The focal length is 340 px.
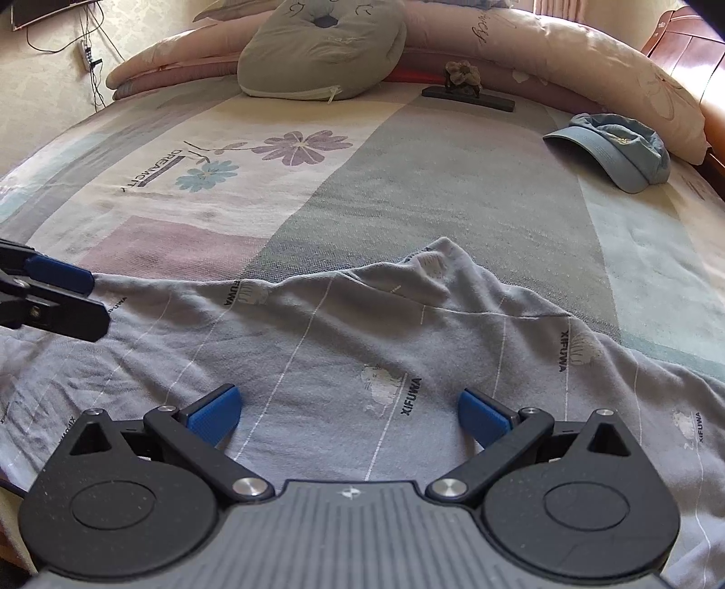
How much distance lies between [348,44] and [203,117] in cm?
27.2

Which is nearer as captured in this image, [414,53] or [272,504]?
[272,504]

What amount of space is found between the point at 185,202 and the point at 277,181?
0.089m

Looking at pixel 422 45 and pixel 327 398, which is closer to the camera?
pixel 327 398

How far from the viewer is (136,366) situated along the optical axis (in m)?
0.154

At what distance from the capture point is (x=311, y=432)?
134mm

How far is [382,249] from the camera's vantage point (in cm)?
21.4

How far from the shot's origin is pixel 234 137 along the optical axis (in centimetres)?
38.3

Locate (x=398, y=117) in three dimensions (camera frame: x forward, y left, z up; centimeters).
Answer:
(39.5, -6.2, 25.9)

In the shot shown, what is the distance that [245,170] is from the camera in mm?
308

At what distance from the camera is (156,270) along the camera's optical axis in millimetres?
212

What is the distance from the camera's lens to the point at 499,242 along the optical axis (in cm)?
21.8

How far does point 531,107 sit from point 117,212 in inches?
27.04

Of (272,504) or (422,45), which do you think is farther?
(422,45)

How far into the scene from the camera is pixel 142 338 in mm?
165

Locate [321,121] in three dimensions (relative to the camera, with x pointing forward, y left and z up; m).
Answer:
(0.396, 0.041, 0.252)

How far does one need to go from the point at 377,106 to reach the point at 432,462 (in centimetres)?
47.5

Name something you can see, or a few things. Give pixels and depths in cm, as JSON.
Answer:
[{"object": "blue cap", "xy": [621, 150], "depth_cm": 30.0}, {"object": "bed", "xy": [453, 190], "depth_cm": 26.3}, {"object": "grey pillow", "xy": [317, 50], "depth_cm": 43.7}, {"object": "pale grey garment", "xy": [363, 345], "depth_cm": 16.0}]
